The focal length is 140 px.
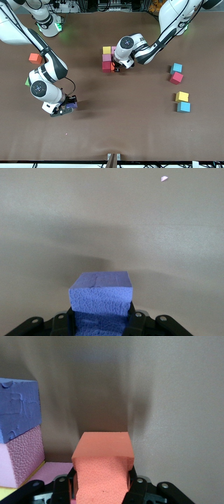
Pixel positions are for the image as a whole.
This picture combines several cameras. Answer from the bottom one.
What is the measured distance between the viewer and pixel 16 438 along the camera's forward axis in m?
0.15

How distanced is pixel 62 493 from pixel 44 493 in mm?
25

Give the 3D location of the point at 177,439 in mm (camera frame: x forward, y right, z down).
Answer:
(177, 85, 23)

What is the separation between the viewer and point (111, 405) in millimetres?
173

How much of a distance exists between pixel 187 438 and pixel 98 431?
11.8 cm

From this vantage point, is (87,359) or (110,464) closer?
(110,464)

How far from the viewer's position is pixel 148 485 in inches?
4.51

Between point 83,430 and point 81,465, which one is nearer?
point 81,465

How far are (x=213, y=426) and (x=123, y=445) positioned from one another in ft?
0.38

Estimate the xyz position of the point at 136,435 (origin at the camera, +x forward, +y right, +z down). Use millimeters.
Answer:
(182, 32, 18)

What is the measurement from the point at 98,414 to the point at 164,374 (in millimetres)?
93

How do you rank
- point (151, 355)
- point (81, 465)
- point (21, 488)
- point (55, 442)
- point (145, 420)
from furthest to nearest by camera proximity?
point (55, 442)
point (145, 420)
point (151, 355)
point (81, 465)
point (21, 488)

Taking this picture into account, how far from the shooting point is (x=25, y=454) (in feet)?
0.55

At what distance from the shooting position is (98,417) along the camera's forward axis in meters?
0.18

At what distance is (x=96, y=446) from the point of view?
14.5cm

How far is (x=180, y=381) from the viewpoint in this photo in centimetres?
15.5

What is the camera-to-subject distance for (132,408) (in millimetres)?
171
